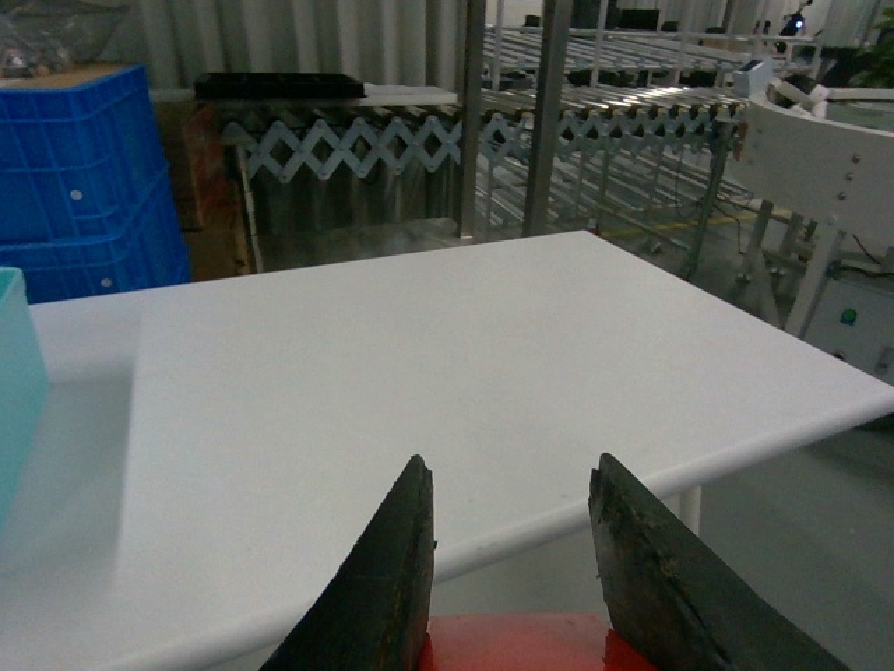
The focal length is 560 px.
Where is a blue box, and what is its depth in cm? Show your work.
Pixel: (81, 157)
Endpoints: (75, 86), (85, 235)
Size in the image = √((85 - 75)² + (235 - 86)²) = 149 px
Actual size ≈ 15.8 cm
Depth = focal length · actual size / size in the image = 560 · 15.8 / 149 = 59.4 cm
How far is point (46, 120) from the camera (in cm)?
57.4
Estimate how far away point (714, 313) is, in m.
0.662
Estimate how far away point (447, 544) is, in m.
0.353
